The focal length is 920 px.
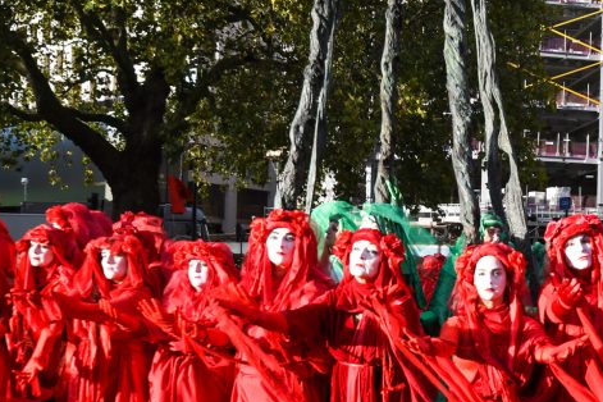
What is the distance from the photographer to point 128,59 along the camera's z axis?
15.7 m

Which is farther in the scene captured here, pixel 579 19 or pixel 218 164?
pixel 579 19

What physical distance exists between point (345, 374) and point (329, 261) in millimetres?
1117

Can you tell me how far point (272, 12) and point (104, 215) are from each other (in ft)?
26.4

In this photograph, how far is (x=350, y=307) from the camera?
4309mm

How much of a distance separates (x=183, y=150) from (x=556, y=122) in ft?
123

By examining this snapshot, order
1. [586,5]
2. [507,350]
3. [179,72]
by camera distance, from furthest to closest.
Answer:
[586,5] → [179,72] → [507,350]

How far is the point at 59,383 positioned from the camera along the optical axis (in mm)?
5066

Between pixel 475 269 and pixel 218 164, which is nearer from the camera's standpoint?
pixel 475 269

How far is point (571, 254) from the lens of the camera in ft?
13.0

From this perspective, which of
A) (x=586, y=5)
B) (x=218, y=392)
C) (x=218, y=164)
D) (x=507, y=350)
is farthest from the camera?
(x=586, y=5)

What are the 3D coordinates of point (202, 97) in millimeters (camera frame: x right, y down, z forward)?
(-1597, -1691, 15781)

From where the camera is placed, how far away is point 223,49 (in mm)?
15515

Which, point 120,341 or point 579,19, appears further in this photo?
point 579,19

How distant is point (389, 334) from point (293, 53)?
11.1 meters

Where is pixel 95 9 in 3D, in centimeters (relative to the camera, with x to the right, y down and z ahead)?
(-300, -281, 1438)

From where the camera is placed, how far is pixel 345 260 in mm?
4376

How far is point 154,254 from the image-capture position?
5293 mm

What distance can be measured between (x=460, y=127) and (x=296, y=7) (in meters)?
8.23

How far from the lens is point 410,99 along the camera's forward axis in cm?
1319

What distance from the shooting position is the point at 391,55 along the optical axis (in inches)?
237

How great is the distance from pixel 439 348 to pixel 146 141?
12782 mm

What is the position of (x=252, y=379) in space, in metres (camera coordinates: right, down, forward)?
(-0.23, 0.87, 4.50)
